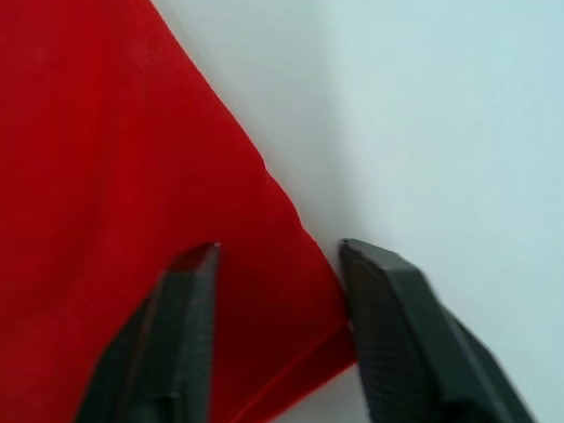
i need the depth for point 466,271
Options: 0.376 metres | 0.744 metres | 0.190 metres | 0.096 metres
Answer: 0.096 metres
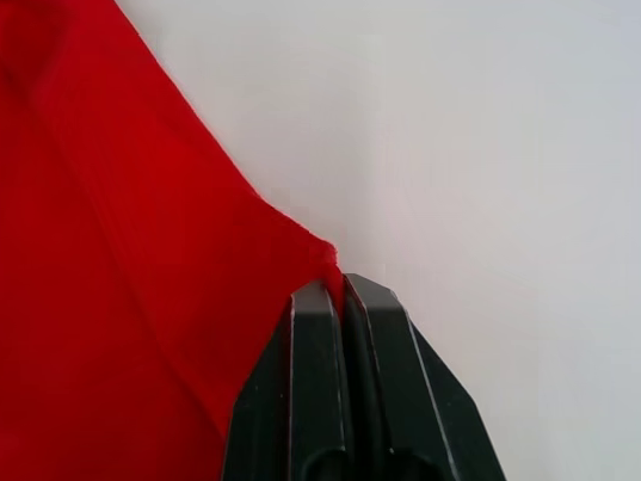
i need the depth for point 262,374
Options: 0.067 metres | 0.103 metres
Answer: 0.067 metres
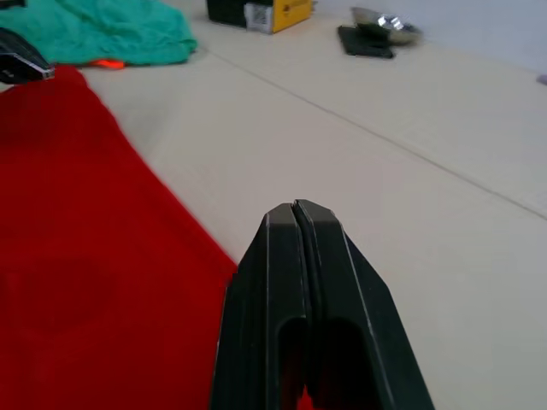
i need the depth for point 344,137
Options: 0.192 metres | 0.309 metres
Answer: 0.309 metres
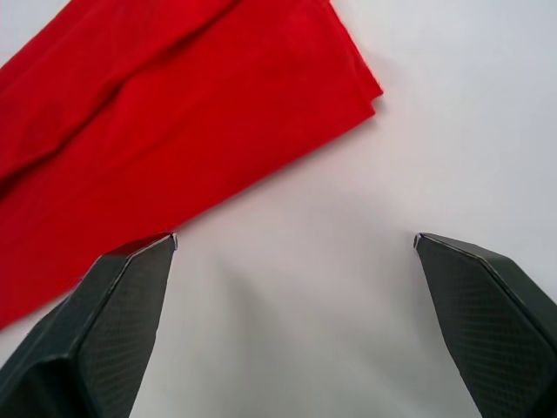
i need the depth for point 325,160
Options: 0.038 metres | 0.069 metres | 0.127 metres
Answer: 0.127 metres
